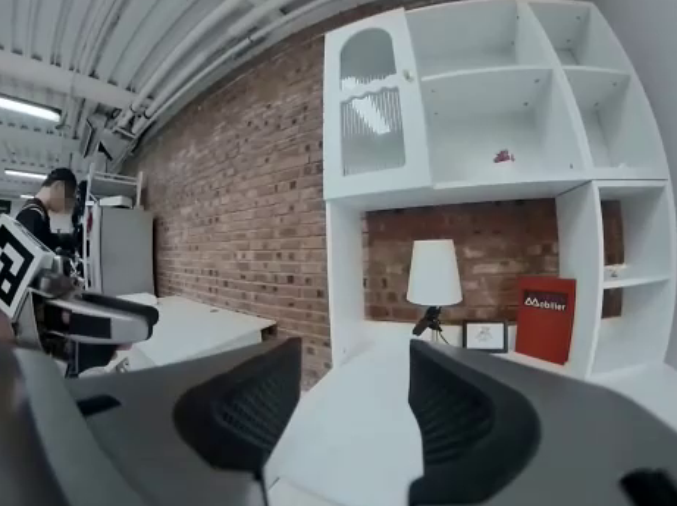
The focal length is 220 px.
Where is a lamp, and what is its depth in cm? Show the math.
Pixel: (433, 283)
Edges: (408, 290), (460, 290)
Size in the image = 460 − 408 = 52 px
Real size ≈ 14.1 cm
Depth = focal length × real size / size in the image = 220 × 14.1 / 52 = 59.7 cm
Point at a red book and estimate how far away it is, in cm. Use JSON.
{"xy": [548, 299], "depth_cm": 51.4}
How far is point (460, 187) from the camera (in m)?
0.509
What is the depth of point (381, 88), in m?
0.575
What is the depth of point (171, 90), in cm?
145.0
